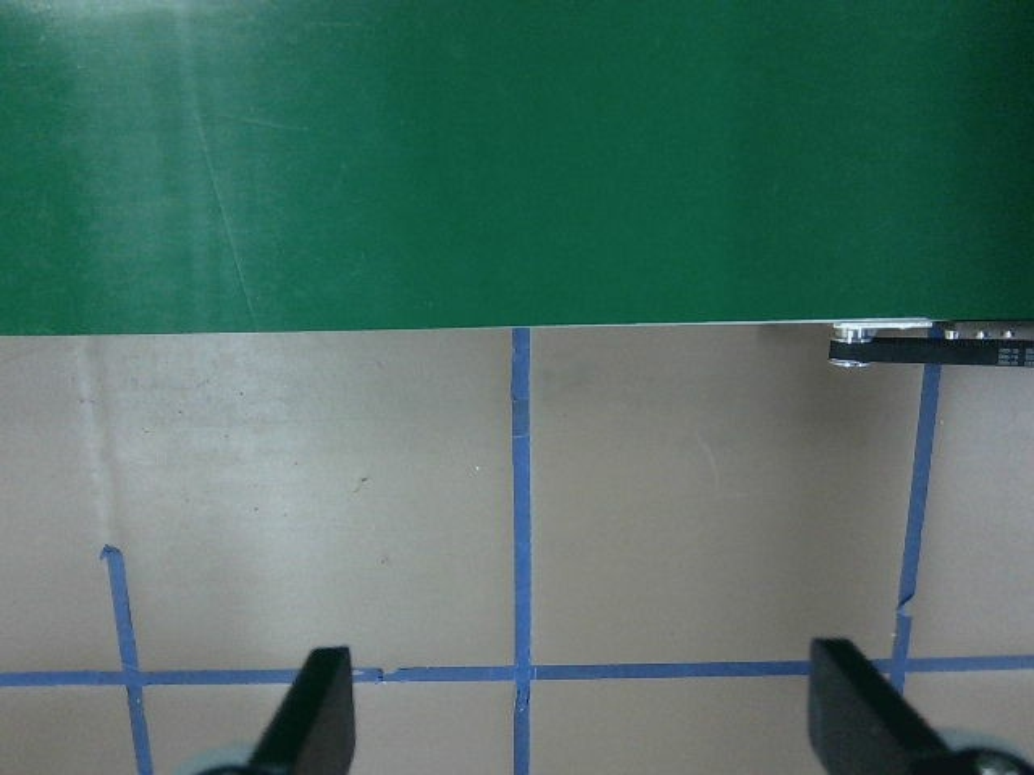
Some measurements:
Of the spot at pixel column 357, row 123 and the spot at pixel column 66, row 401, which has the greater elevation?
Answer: The spot at pixel column 357, row 123
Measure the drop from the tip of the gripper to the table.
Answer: 27.9 cm
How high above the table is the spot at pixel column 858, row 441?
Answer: 0.0 cm
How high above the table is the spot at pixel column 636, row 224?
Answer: 7.1 cm
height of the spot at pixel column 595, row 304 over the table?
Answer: 7.2 cm
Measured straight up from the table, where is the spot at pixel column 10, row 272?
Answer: 7.0 cm
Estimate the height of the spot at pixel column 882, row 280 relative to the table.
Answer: 7.2 cm
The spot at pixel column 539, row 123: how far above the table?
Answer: 7.0 cm
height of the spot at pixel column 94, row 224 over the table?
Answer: 7.0 cm
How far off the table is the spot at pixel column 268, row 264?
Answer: 7.1 cm
